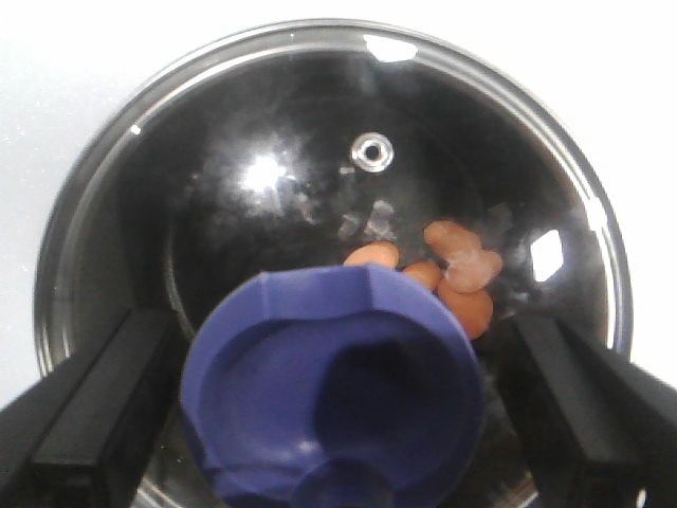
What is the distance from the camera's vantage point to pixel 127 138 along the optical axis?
14.2cm

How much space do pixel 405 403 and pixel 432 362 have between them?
0.035 feet

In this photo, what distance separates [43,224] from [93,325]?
0.299 ft

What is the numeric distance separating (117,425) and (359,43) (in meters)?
0.107

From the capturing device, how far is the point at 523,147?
14.4 cm

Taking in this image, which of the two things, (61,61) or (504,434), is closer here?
(504,434)

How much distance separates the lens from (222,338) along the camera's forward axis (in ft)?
0.303

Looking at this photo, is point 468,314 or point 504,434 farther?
point 468,314

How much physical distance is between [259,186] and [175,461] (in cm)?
10.8

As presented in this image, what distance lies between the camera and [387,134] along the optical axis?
0.211 metres

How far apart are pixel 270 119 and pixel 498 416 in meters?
0.138

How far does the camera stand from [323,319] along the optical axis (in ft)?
0.308

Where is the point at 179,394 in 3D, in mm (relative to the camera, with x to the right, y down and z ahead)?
(-30, 31, 98)

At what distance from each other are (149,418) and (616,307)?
0.126 m

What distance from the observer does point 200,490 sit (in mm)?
176

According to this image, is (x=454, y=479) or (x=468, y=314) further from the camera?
(x=468, y=314)

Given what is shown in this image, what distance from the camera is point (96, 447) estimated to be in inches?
2.91

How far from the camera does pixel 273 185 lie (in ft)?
0.720

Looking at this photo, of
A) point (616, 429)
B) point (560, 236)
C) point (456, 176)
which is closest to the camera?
point (616, 429)

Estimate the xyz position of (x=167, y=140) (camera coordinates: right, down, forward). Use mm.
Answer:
(-54, -28, 163)

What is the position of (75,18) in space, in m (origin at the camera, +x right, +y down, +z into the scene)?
(-0.112, -0.090, 0.221)

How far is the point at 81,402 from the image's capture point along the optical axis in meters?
0.081

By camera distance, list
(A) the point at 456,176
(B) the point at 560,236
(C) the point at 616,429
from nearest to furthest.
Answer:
(C) the point at 616,429 < (B) the point at 560,236 < (A) the point at 456,176
